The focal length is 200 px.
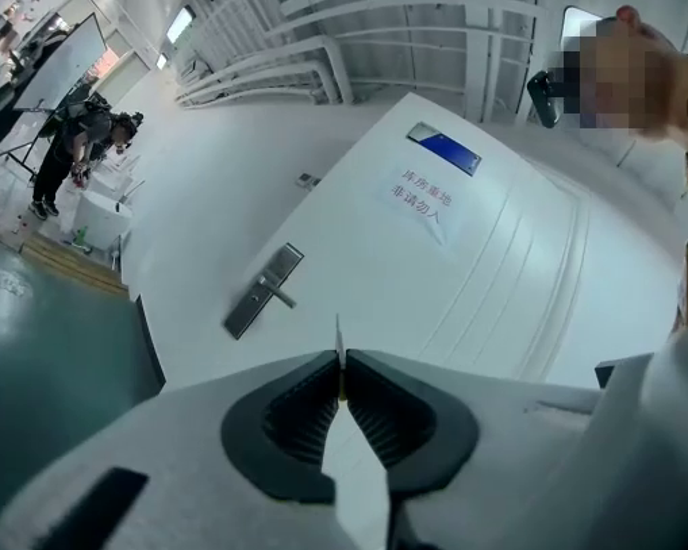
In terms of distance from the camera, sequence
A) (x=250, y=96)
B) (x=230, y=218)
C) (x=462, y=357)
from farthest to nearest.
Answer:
(x=250, y=96)
(x=230, y=218)
(x=462, y=357)

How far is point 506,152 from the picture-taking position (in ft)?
2.02

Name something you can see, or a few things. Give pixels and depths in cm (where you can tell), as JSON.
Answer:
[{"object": "paper notice", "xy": [425, 199], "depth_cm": 60.3}, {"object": "key", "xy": [339, 342]}, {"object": "lock plate", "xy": [264, 291], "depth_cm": 59.0}]

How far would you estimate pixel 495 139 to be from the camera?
62.3cm

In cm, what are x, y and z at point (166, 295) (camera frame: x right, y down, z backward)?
(-124.8, 17.3, -116.0)

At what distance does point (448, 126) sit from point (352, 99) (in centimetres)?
85.9

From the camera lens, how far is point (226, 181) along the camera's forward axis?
50.50 inches

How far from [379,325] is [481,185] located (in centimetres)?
58.9

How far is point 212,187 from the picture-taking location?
131.1 cm

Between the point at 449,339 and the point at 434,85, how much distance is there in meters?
1.30

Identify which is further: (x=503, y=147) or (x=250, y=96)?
(x=250, y=96)

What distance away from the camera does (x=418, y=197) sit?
1.985ft

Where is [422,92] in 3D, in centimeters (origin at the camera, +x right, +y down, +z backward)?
(53.9, -118.2, -99.6)

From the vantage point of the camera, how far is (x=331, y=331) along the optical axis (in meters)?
0.57

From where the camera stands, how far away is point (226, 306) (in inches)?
23.31

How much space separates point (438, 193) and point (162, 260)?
72.81 inches

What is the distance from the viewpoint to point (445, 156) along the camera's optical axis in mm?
619

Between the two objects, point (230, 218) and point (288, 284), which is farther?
point (230, 218)
